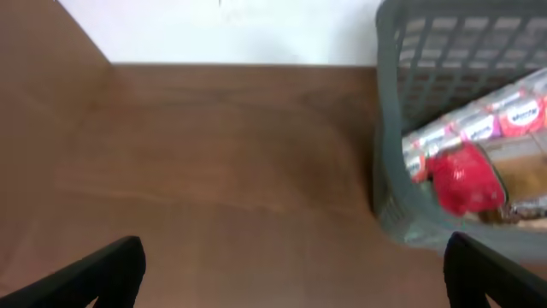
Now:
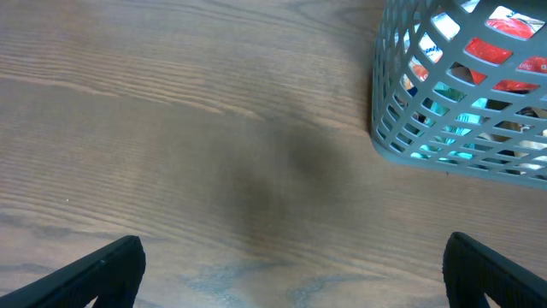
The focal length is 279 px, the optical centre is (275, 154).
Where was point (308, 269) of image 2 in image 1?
out of view
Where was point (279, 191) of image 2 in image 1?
[306, 274]
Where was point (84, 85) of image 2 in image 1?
[150, 195]
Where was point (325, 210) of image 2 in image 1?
[343, 288]
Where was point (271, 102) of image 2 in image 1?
[292, 195]
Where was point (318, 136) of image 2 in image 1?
[332, 222]
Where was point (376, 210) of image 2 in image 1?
[384, 285]
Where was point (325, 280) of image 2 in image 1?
out of view
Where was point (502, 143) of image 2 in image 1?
hidden
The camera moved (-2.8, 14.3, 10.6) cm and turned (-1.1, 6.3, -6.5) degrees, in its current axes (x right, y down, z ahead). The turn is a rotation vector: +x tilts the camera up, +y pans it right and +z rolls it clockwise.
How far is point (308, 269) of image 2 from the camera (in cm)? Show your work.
Match in image 1: out of view, so can't triangulate
Depth ≈ 31.2 cm
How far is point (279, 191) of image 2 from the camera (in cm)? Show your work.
Match in image 1: (306, 274)
Lens distortion: small
With the camera's turn undone = (306, 274) rotated by (1.1, -6.3, 6.5) degrees = (262, 268)
Disparity in y = 268 − 191 = 77 px
Pixels from centre = 268 − 154 = 114 px
Depth = (focal length × move down − pixels from centre × move ahead) ÷ disparity = (279 × 14.3 − 114 × 10.6) ÷ 77 = (3989.7 − 1208.4) ÷ 77 = 2781.3 ÷ 77 = 36.1 cm
